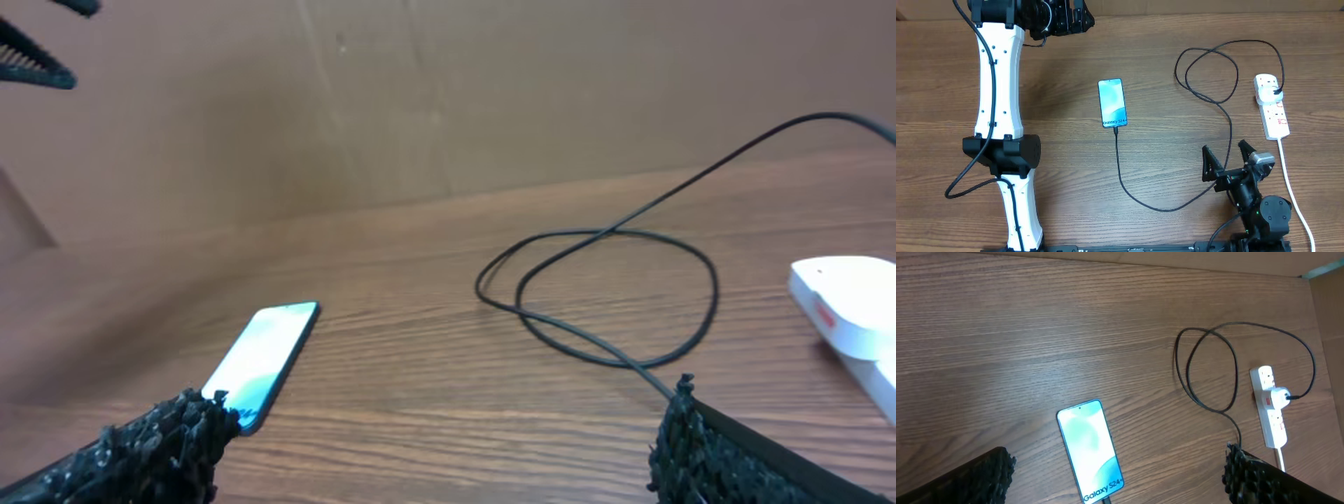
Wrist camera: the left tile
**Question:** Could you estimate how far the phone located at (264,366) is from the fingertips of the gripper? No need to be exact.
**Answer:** 35 cm.

